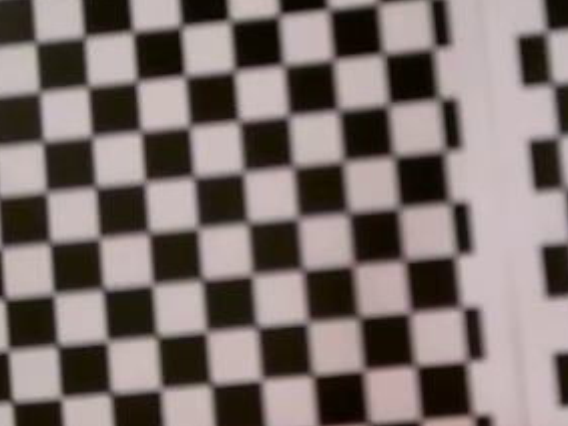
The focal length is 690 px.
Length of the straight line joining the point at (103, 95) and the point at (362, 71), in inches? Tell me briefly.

1.3 in

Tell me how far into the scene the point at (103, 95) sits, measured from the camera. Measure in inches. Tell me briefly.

Approximately 3.7 in.

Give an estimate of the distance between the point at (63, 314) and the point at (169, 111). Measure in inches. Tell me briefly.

1.2 in

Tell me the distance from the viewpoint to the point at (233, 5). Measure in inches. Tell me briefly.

3.6 in from the camera.

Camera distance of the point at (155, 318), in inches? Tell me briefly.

3.8 in.

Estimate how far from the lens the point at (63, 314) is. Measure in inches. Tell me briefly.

It's about 3.9 in away.

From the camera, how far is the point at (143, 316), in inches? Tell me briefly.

It's roughly 3.8 in from the lens.

